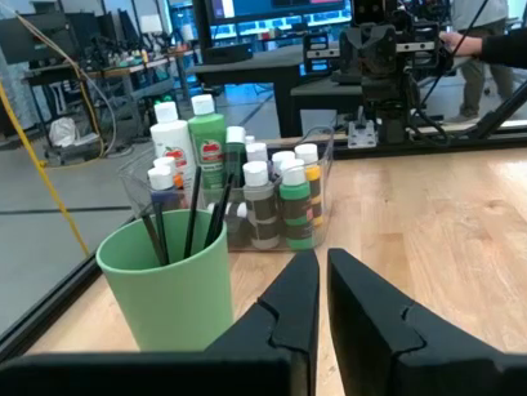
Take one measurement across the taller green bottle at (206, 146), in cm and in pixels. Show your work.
Real size ≈ 4.2 cm
Edge pixels: (193, 150), (225, 143)
Size in the image = √((225 - 193)² + (150 - 143)²) = 33 px
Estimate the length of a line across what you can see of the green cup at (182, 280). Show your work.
Real size ≈ 7.5 cm
Edge pixels: (110, 285), (229, 277)
Size in the image = √((229 - 110)² + (285 - 277)²) = 119 px
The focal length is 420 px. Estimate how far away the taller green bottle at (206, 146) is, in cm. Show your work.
Depth = focal length × real size / size in the image = 420 × 4.2 / 33 = 53.5 cm
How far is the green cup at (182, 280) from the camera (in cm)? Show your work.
Depth = focal length × real size / size in the image = 420 × 7.5 / 119 = 26.5 cm
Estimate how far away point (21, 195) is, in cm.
345.6
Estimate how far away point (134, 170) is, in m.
0.506
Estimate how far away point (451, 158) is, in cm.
68.3
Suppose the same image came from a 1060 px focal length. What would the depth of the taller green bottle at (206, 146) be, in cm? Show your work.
Depth = focal length × real size / size in the image = 1060 × 4.2 / 33 = 134.9 cm
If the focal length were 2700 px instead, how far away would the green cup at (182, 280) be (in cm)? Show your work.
Depth = focal length × real size / size in the image = 2700 × 7.5 / 119 = 170.2 cm
